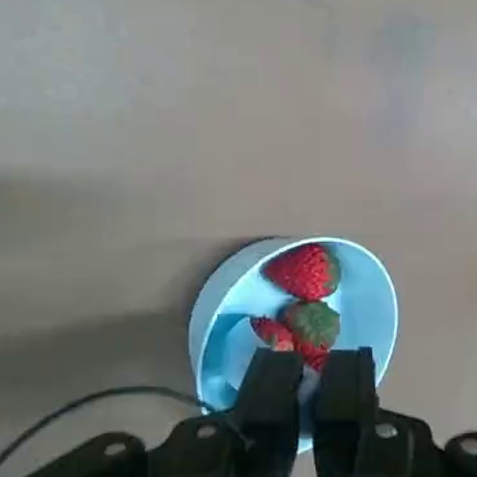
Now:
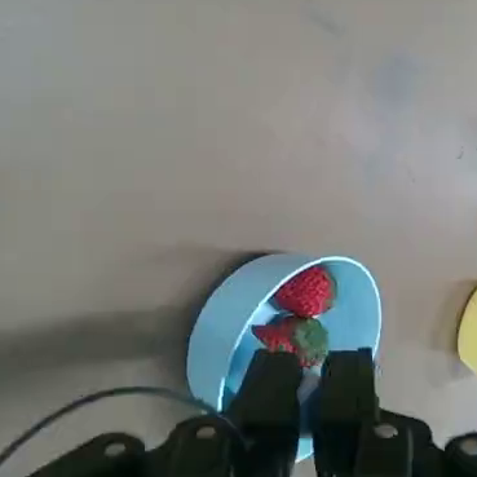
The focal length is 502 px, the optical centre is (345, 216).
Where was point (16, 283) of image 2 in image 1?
[2, 284]
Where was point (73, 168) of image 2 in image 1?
[39, 174]
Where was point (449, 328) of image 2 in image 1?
out of view
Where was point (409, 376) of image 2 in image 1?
[472, 358]
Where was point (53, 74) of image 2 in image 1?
[4, 88]
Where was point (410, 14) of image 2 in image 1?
out of view
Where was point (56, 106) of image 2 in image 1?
[12, 118]
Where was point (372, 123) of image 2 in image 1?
[381, 92]
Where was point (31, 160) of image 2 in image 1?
out of view
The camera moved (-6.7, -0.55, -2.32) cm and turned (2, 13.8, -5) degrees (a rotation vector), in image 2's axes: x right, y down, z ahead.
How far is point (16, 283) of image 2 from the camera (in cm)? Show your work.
In image 1: (2, 284)
Lens distortion: small
Without the rotation = (2, 284) rotated by (-2, -13.8, 5) degrees = (-225, 277)
Parallax in x = -225 − 16 = -241 px
Pixels from centre = -225 − 345 = -570 px
Depth = (focal length × move right − pixels from centre × move ahead) ÷ parallax = (502 × (-6.7) − (-570) × (-2.32)) ÷ (-241) = (-3363.4 − 1322.4) ÷ (-241) = -4685.8 ÷ (-241) = 19.4 cm
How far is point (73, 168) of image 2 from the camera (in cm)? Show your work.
In image 1: (39, 174)
Lens distortion: small
Without the rotation = (39, 174) rotated by (-2, -13.8, 5) degrees = (-152, 147)
Parallax in x = -152 − 73 = -225 px
Pixels from centre = -152 − 345 = -497 px
Depth = (focal length × move right − pixels from centre × move ahead) ÷ parallax = (502 × (-6.7) − (-497) × (-2.32)) ÷ (-225) = (-3363.4 − 1153.04) ÷ (-225) = -4516.44 ÷ (-225) = 20.1 cm
